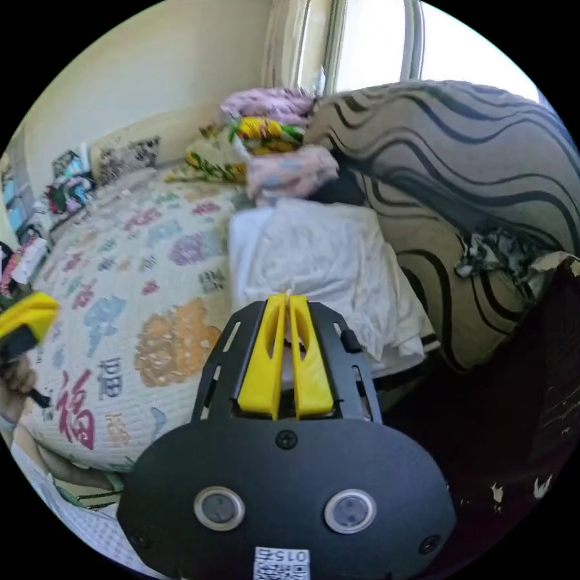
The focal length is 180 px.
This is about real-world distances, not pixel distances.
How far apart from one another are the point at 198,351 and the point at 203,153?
111.9 cm

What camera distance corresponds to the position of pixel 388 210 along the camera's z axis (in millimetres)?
381

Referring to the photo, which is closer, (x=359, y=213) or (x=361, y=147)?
(x=359, y=213)

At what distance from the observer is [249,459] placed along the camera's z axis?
36mm

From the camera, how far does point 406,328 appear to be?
0.679ft

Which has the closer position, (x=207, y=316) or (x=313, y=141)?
(x=207, y=316)

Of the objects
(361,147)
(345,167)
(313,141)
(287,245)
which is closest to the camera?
(287,245)

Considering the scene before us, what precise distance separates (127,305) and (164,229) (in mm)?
336

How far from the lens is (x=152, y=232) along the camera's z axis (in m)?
0.519

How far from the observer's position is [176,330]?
30.2 cm

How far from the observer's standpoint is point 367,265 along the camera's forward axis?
255 millimetres

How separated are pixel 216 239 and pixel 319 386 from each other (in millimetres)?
534

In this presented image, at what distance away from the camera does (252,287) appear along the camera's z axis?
0.240 meters

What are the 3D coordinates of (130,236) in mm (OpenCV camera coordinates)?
(-597, -209, 507)

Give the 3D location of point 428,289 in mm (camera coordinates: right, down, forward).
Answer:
(284, -5, 308)

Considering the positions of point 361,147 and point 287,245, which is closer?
point 287,245

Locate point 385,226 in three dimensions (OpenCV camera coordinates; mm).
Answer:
(229, -154, 388)

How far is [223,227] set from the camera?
0.549 meters

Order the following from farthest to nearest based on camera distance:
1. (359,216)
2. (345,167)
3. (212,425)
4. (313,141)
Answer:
(313,141), (345,167), (359,216), (212,425)

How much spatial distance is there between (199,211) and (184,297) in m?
0.449

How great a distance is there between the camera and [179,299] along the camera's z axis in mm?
349

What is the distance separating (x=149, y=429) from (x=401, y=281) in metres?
0.466

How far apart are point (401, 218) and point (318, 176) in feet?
0.718
